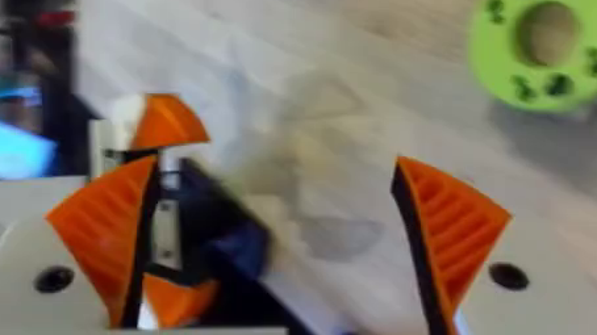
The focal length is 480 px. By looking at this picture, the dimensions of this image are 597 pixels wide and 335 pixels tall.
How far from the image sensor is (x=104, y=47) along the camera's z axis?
781mm

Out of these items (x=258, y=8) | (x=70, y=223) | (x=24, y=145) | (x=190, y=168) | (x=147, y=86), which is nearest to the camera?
(x=70, y=223)

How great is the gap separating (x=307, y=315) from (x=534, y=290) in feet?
1.42

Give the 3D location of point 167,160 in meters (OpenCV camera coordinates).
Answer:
(-0.191, -0.010, 0.693)

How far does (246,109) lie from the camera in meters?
0.53

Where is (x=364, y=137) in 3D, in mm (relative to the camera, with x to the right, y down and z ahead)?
(56, -26, 410)

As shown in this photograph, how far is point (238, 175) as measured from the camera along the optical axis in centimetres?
56.1

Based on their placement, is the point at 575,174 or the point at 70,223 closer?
the point at 70,223

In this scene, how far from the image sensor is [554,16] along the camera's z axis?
28.2 centimetres

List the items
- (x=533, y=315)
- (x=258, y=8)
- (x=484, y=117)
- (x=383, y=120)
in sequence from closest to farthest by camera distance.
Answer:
1. (x=533, y=315)
2. (x=484, y=117)
3. (x=383, y=120)
4. (x=258, y=8)

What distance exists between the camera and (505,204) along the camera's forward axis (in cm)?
33.6

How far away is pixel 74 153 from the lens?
1.08 meters

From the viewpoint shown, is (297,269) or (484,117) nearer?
(484,117)

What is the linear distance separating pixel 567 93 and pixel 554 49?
3.1cm

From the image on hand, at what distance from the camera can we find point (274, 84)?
0.48 m

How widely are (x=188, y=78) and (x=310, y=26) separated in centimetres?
23.1

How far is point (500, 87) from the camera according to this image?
0.30 metres

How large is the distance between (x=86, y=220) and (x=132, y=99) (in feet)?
0.76

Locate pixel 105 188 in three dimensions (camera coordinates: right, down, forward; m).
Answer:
(-0.061, 0.007, 0.150)

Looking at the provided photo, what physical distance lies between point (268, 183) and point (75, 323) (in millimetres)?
422

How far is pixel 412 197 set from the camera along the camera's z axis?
152mm

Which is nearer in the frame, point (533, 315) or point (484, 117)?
point (533, 315)

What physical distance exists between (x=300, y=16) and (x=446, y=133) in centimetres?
17.5
